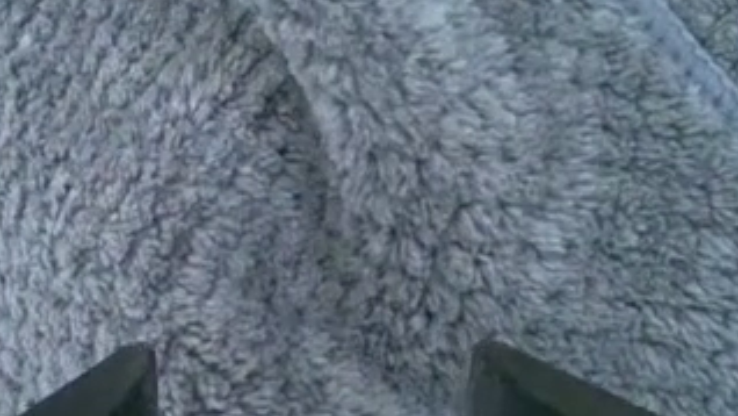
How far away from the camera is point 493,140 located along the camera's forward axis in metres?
0.13

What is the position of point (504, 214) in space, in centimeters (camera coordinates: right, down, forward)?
(2.2, 0.1, 12.9)

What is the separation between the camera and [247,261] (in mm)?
135

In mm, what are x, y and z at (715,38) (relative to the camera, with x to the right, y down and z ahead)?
(57, -28, 137)

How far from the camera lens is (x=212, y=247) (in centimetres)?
13.4

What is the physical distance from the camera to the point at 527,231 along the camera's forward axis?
0.13 metres

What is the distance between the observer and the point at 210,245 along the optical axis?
5.28 inches

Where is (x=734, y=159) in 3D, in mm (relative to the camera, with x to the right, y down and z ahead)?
(58, -8, 130)

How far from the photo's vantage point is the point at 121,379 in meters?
0.09

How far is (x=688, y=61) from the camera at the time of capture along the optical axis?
0.435 ft

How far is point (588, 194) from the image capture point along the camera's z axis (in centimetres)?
13.1

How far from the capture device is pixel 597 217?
0.431 feet
